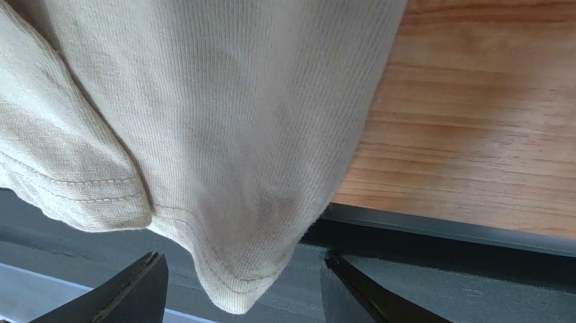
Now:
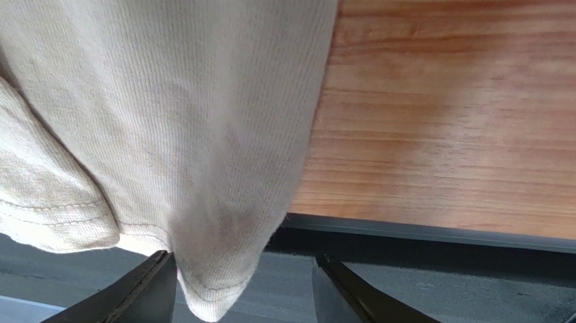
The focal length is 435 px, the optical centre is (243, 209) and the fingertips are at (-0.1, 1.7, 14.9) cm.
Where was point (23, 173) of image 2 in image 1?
[59, 144]
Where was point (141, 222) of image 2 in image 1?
[174, 205]
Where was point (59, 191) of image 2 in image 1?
[94, 164]
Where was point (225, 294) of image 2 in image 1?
[257, 285]
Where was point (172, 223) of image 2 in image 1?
[205, 208]
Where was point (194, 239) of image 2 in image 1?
[228, 226]
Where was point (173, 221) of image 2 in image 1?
[206, 206]
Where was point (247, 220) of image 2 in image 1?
[289, 207]
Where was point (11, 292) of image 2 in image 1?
[41, 268]
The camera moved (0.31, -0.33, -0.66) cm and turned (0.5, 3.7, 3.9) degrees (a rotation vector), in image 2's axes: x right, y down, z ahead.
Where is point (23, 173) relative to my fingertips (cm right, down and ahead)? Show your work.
In image 1: (59, 144)
Lens distortion: small
Without the rotation = (59, 144) rotated by (-0.5, -3.7, -3.9) degrees = (21, 160)
Shift in y = 160 - 173 = -13 px
Pixels from centre = 160 - 209 = -49 px
Depth = (focal length · move down - pixels from centre · move ahead) / shift = (435 · (-0.33) - (-49) · (-0.66)) / (-13) = (-143.55 - 32.34) / (-13) = -175.89 / (-13) = 13.5 cm
Right of the camera = (x - centre x) · depth / focal length = (23 - 243) · 13.5 / 435 = -6.8 cm
Down from the camera = (y - centre y) · depth / focal length = (173 - 209) · 13.5 / 435 = -1.1 cm
From the fingertips = (right, down, depth) - fingertips = (-6.8, -1.1, 13.5) - (-0.1, 1.7, 14.9) = (-6.7, -2.8, -1.4) cm
Between the fingers? no
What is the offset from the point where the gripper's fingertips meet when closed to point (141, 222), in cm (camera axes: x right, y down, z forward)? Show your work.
In image 1: (174, 205)
Lens distortion: small
Without the rotation = (174, 205) rotated by (-0.5, -3.7, -3.9) degrees = (145, 214)
Shift in y = 214 - 222 = -8 px, too small to triangulate
Estimated depth ≈ 14.0 cm
Right of the camera = (x - centre x) · depth / focal length = (141 - 243) · 14.0 / 435 = -3.3 cm
Down from the camera = (y - centre y) · depth / focal length = (222 - 209) · 14.0 / 435 = 0.4 cm
From the fingertips = (right, down, depth) - fingertips = (-3.3, 0.4, 14.0) - (-0.1, 1.7, 14.9) = (-3.2, -1.3, -0.9) cm
Between the fingers? maybe
